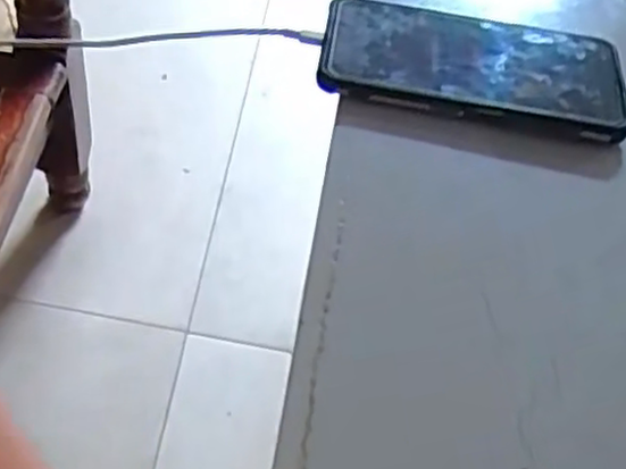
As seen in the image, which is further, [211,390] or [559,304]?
[211,390]

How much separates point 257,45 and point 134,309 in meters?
0.476

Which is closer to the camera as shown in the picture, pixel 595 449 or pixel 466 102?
pixel 595 449

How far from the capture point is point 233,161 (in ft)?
3.758

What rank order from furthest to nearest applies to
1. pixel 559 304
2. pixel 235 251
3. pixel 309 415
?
pixel 235 251 > pixel 559 304 > pixel 309 415

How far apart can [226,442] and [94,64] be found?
645mm

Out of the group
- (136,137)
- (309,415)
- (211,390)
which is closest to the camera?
(309,415)

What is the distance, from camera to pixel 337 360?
1.148ft

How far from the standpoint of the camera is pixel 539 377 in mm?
358

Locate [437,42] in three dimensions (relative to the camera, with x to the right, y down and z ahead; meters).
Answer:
(0.071, -0.109, 0.463)

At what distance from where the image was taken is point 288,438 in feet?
1.065

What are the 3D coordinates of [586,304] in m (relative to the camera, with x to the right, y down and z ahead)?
(0.123, 0.031, 0.384)

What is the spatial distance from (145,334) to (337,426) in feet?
2.286

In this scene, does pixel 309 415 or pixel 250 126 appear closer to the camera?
pixel 309 415

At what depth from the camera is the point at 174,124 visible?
1.363 metres

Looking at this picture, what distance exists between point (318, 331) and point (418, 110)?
0.146 metres

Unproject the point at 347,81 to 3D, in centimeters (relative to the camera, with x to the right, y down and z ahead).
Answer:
(1.8, -8.3, 44.1)

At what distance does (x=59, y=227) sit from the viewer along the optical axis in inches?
42.13

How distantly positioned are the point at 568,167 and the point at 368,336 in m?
0.156

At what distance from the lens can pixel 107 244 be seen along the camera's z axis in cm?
105.4

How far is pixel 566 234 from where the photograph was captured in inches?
15.99

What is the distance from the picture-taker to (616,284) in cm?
39.3

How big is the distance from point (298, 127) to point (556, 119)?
75.1cm
